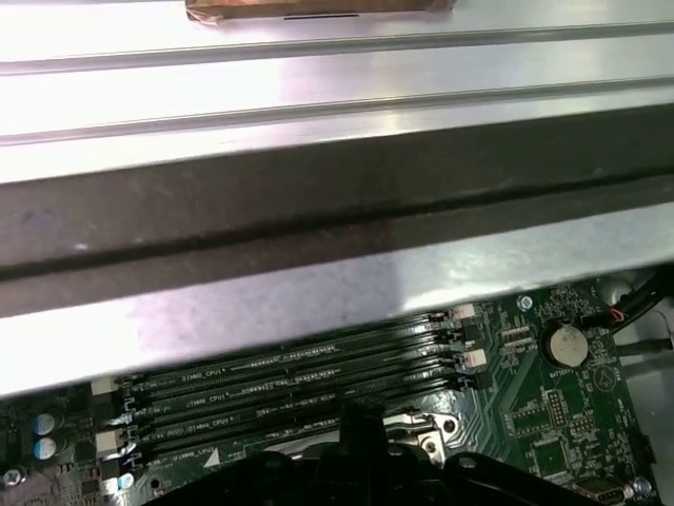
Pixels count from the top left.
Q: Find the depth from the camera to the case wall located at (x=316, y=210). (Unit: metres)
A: About 0.040 metres
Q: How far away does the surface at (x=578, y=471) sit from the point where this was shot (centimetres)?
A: About 19.5 centimetres
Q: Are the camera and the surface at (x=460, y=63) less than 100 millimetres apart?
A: No
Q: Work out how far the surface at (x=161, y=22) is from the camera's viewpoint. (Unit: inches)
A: About 8.7 inches
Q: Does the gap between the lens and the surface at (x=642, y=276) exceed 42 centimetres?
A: No
